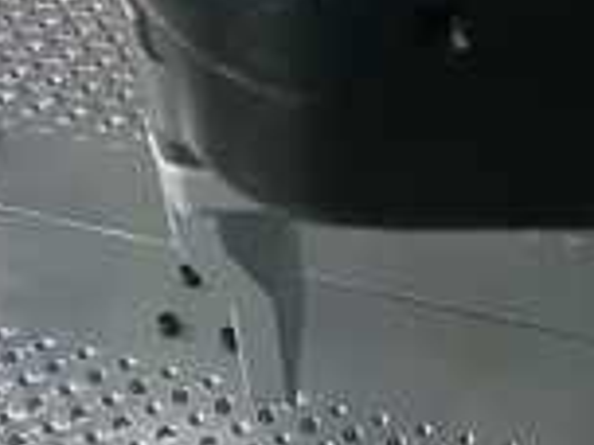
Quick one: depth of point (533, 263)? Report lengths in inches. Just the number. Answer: 23
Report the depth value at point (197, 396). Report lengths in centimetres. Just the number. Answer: 54
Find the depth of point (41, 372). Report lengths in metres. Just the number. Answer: 0.55
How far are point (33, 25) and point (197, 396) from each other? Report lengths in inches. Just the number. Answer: 10
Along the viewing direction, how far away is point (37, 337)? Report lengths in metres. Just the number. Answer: 0.56
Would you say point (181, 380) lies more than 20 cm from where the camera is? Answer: yes
